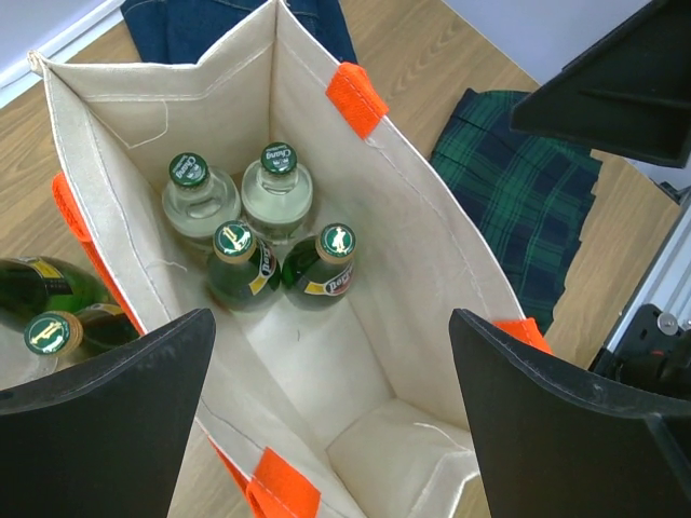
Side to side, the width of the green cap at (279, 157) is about 1.0 inches.
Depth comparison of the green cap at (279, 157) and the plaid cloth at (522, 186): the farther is the plaid cloth.
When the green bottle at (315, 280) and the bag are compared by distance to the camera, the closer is the green bottle.
